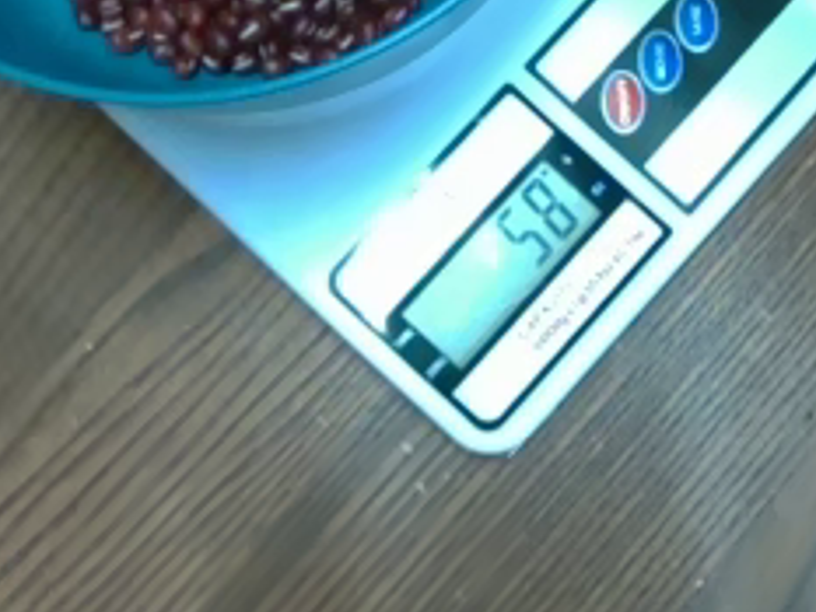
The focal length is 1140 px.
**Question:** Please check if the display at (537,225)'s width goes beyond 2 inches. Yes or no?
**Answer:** no

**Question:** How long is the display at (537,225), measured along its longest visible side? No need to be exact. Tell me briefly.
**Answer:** Looks like 2 inches.

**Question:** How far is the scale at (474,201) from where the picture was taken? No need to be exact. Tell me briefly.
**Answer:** Depth: 11 inches.

